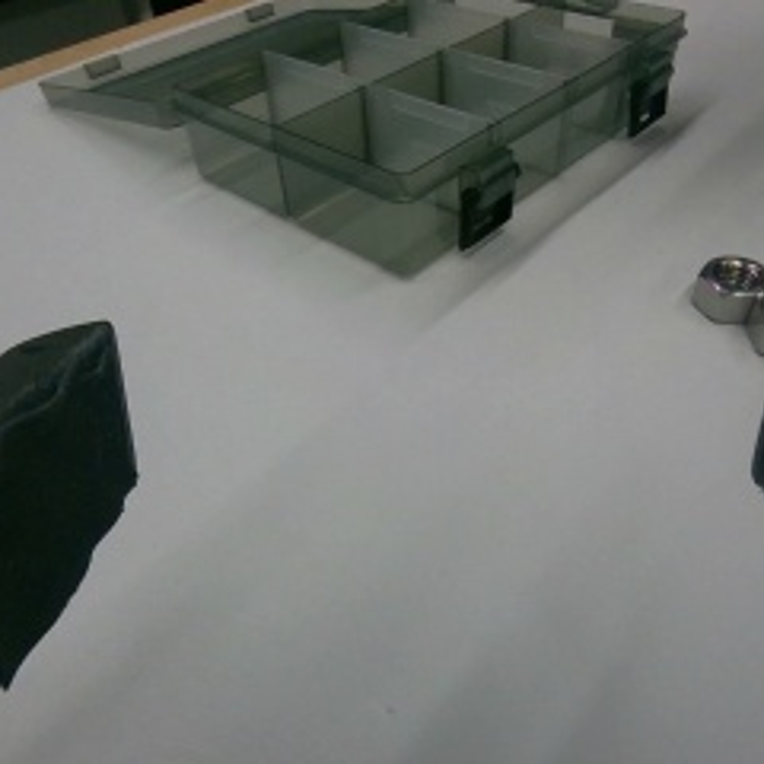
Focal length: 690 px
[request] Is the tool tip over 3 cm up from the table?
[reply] yes
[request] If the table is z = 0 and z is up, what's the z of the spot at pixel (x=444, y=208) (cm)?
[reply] about 2.0 cm
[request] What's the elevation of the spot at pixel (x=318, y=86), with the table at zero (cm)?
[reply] about 3.7 cm
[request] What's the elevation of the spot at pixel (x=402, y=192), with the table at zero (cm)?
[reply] about 3.7 cm
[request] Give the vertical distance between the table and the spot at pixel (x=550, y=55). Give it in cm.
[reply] about 3.3 cm
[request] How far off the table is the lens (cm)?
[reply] about 14.5 cm
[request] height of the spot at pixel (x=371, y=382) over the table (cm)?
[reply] about 0.0 cm
